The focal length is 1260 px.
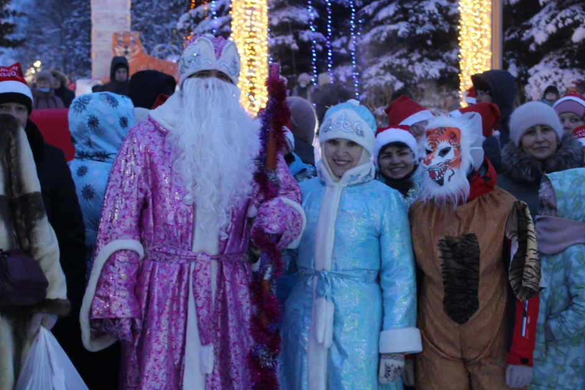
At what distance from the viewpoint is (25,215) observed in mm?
4959

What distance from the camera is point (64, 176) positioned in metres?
5.47

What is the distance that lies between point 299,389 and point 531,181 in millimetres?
1442

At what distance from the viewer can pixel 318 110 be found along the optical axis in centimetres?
1016

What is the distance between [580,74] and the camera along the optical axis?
30.7 m

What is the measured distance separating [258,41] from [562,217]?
13.1 m

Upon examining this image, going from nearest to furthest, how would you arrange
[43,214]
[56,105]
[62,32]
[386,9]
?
[43,214], [56,105], [386,9], [62,32]

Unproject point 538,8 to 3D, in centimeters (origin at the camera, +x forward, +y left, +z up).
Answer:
(3188, -624, 473)

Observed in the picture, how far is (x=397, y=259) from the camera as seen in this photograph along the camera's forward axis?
17.1 ft

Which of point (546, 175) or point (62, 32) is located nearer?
point (546, 175)

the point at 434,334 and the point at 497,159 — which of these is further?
the point at 497,159

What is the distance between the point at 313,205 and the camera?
17.8 feet

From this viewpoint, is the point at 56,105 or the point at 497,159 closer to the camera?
the point at 497,159

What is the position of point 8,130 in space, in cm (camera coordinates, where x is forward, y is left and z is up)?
(499, 111, 25)

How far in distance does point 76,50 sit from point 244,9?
2978cm

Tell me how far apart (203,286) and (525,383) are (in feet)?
4.51

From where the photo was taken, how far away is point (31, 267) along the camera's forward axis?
482 cm

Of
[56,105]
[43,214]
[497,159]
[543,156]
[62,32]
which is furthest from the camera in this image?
[62,32]

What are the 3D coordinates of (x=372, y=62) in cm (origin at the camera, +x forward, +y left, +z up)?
(3356, -214, 352)

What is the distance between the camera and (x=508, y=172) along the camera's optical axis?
19.0ft

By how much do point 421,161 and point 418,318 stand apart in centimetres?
66

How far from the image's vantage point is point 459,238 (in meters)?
5.21

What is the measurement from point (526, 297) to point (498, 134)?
3.37 m
